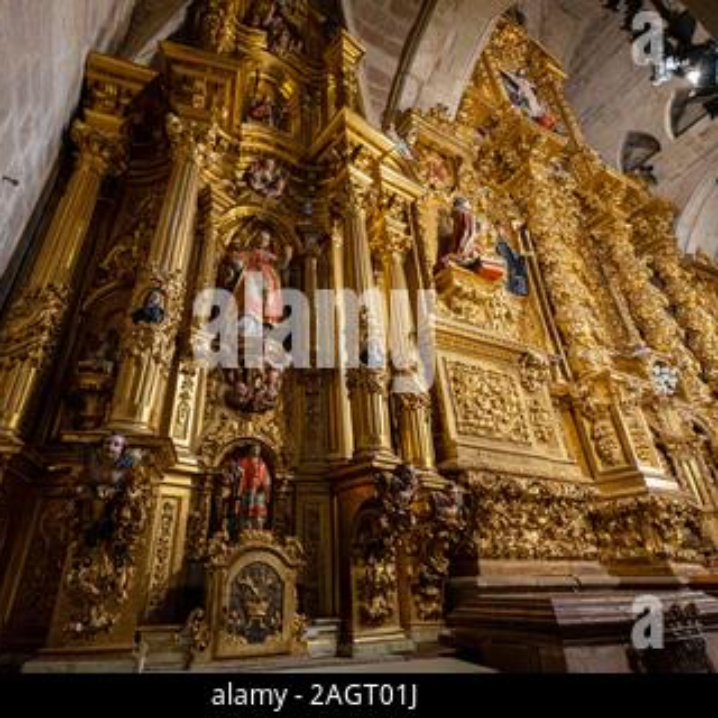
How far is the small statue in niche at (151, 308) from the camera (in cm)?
373.0
